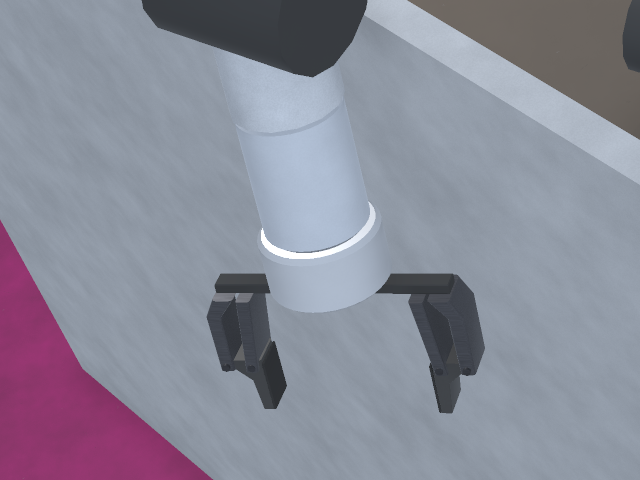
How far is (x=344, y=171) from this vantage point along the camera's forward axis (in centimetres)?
108.3

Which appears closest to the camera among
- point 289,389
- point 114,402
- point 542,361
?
point 542,361

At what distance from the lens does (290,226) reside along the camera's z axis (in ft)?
3.579

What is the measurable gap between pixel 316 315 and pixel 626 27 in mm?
295

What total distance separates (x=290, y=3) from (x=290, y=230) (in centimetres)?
14.0

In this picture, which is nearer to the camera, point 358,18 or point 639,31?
point 358,18

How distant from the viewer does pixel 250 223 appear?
1485 millimetres

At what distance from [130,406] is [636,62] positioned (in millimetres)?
949

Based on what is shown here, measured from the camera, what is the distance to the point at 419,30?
1.080m

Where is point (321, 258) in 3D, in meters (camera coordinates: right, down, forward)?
(0.001, 0.009, 1.096)

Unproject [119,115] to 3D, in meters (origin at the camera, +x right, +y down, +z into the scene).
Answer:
(-0.143, -0.089, 1.548)

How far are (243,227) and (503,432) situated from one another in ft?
0.817

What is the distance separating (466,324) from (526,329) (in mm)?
111

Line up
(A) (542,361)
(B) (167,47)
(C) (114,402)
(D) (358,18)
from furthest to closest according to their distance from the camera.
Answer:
(C) (114,402) → (B) (167,47) → (A) (542,361) → (D) (358,18)

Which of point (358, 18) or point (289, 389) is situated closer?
point (358, 18)

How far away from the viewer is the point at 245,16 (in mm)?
1005

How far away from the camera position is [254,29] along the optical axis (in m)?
1.006

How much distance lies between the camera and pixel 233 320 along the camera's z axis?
1179 mm

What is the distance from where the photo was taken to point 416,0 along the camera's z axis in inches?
64.45

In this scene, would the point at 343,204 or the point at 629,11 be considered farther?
the point at 629,11

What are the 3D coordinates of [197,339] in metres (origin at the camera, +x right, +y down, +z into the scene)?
(-0.103, 0.084, 1.824)

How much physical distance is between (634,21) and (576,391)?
299 mm

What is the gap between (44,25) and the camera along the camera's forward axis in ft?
5.046
